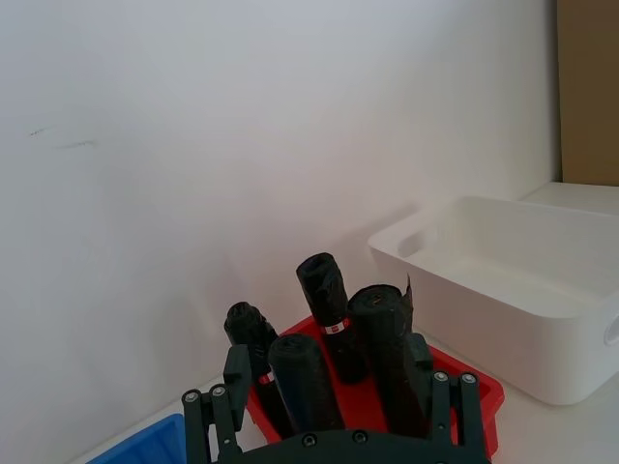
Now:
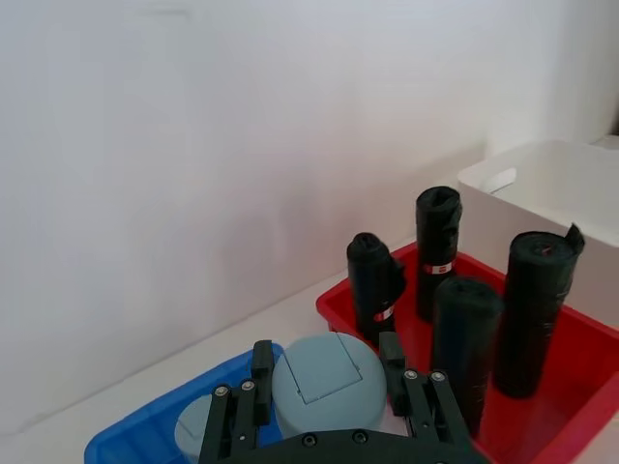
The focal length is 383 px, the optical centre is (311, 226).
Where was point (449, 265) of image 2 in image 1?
[340, 324]
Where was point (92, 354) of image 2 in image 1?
[26, 441]
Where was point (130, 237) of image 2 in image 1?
[58, 326]
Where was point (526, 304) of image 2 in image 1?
[372, 354]
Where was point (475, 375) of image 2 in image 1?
[317, 426]
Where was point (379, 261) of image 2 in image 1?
[249, 325]
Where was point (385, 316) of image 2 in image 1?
[270, 379]
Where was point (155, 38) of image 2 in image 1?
[67, 164]
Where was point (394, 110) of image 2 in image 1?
[302, 190]
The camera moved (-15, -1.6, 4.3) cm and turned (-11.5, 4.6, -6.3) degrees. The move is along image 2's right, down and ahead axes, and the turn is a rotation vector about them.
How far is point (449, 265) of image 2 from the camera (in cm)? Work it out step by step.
Same point in image 1: (340, 324)
Lens distortion: small
With the camera's turn undone = (340, 324) rotated by (11.5, -4.6, 6.3) degrees = (302, 246)
Parallax in x = 302 - 449 = -147 px
Pixels from centre = 302 - 311 = -9 px
Depth = (focal length · move right - pixels from centre · move ahead) / parallax = (383 · (-15) - (-9) · 4.3) / (-147) = (-5745 - (-38.7)) / (-147) = -5706.3 / (-147) = 38.8 cm
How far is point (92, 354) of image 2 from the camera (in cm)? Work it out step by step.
Same point in image 1: (26, 441)
Lens distortion: small
With the camera's turn undone = (26, 441) rotated by (11.5, -4.6, 6.3) degrees = (-17, 327)
Parallax in x = -17 - 92 = -109 px
Pixels from centre = -17 - 311 = -328 px
Depth = (focal length · move right - pixels from centre · move ahead) / parallax = (383 · (-15) - (-328) · 4.3) / (-109) = (-5745 - (-1410.4)) / (-109) = -4334.6 / (-109) = 39.8 cm
